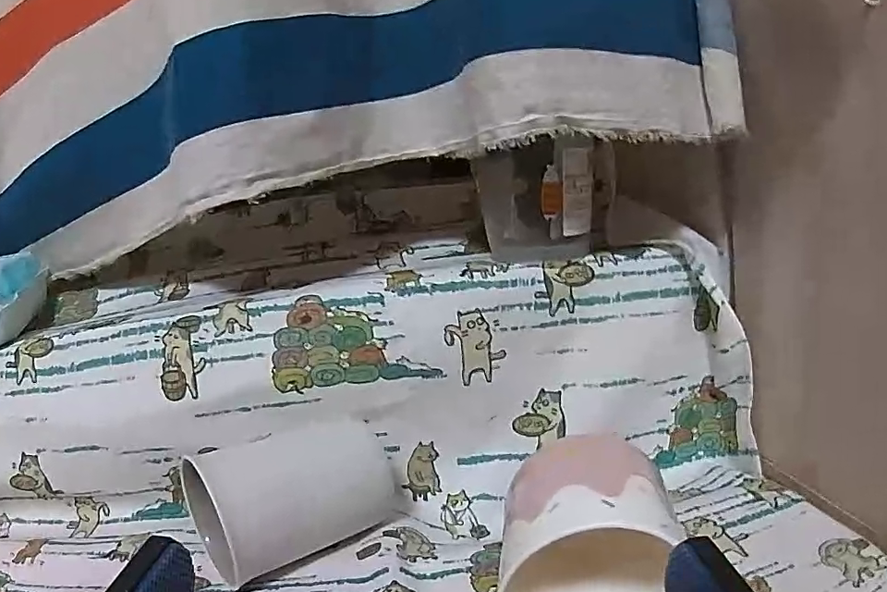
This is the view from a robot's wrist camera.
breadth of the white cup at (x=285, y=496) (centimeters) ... 7.1
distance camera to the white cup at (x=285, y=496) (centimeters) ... 29.2
